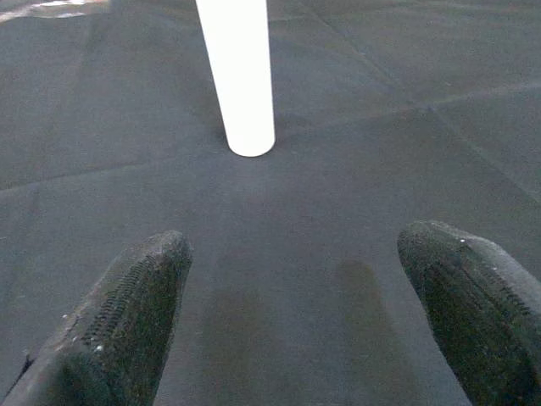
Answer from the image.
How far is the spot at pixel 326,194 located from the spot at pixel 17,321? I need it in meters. Around 0.177 m, point to point.
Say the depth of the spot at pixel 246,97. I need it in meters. It's roughly 0.211 m from the lens.
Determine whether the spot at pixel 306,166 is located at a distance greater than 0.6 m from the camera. No.
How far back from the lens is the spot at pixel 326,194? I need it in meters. Looks like 0.215 m.
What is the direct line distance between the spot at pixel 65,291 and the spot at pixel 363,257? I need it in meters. Looks like 0.156 m.
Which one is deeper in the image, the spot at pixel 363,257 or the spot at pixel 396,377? That would be the spot at pixel 363,257.
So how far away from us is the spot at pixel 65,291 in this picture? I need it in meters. About 0.180 m.
